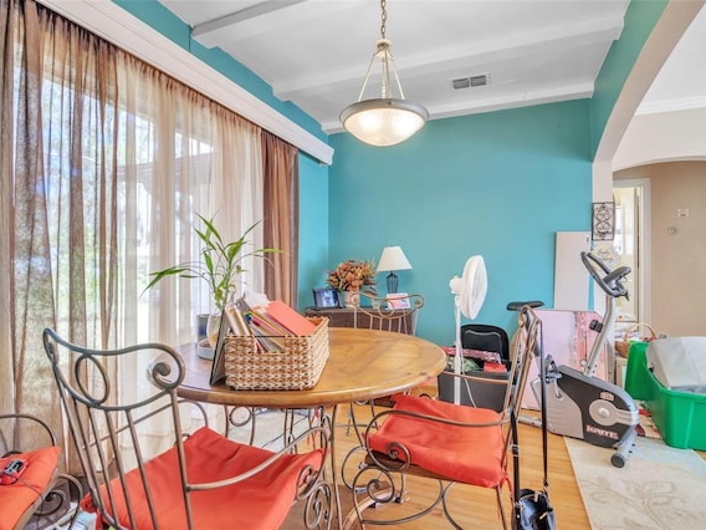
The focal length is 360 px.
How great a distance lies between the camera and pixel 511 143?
341 centimetres

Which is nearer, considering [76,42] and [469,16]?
[76,42]

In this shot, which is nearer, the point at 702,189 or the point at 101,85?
the point at 101,85

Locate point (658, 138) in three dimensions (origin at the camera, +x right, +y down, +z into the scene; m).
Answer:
(2.70, -1.11, 3.09)

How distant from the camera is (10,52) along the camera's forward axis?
149cm

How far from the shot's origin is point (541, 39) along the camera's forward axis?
94.4 inches

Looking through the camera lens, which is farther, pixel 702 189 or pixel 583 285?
pixel 702 189

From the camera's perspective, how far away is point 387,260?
3428 mm

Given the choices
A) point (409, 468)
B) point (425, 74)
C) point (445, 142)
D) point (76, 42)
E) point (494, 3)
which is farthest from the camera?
point (445, 142)

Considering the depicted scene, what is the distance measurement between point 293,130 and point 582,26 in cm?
227

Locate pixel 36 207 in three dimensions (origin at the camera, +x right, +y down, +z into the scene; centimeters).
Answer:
(-133, -24, 156)

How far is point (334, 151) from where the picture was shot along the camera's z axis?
13.4 feet

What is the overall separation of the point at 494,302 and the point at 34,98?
347cm

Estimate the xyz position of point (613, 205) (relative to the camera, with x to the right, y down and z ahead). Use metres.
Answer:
(2.32, -0.52, 3.12)

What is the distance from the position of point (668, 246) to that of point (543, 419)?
4423mm

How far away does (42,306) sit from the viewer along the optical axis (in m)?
1.56

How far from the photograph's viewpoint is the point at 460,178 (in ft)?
11.7

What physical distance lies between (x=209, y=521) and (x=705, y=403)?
2.76 metres

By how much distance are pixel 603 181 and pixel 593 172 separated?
0.37 feet

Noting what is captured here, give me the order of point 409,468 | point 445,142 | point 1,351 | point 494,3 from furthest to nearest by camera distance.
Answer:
point 445,142 → point 494,3 → point 1,351 → point 409,468

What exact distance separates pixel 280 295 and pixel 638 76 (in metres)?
2.82

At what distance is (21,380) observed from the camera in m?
1.50

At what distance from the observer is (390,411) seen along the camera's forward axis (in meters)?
1.23
